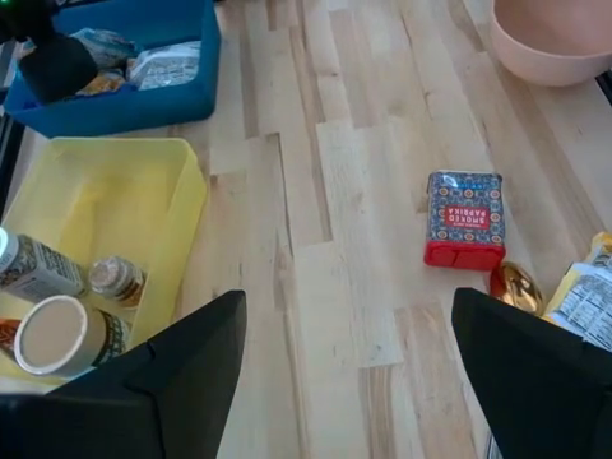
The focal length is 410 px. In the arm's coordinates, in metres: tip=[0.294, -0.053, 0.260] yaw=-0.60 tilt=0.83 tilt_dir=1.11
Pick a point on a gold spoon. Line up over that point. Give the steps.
Gold spoon: pixel (519, 286)
Where the gripper would land: (375, 398)
Error right in the picture ≈ 0.133 m
Error up in the picture ≈ 0.089 m
Picture right, in the arm's axes = (cos(yaw), sin(yaw)) = (cos(-0.60), sin(-0.60)) = (0.825, -0.565)
Picture up, in the arm's axes = (-sin(yaw), cos(yaw)) = (0.565, 0.825)
Move = error right × picture right + error up × picture up = 0.133 × (0.825, -0.565) + 0.089 × (0.565, 0.825) = (0.160, -0.002) m
New position = tip + move = (0.294, -0.053) + (0.160, -0.002) = (0.454, -0.055) m
Length of the move = √(0.160² + (-0.002)²) = 0.160 m
Lined up before moving (within 0.02 m)? 0.160 ≥ 0.02, so no
